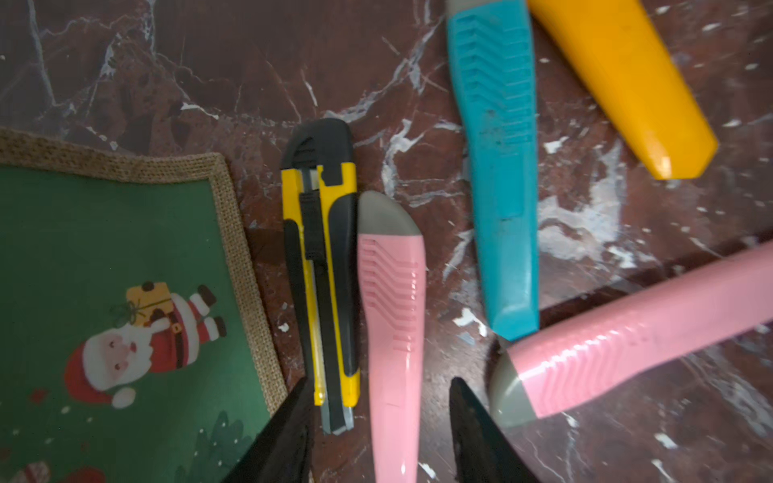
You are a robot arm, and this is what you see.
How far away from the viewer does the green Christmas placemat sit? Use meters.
0.124
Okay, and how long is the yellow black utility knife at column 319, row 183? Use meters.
0.160
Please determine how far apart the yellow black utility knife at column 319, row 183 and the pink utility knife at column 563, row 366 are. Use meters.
0.137
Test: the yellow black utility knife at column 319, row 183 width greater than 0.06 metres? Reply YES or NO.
NO.
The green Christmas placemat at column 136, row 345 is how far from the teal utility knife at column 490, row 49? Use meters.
0.200
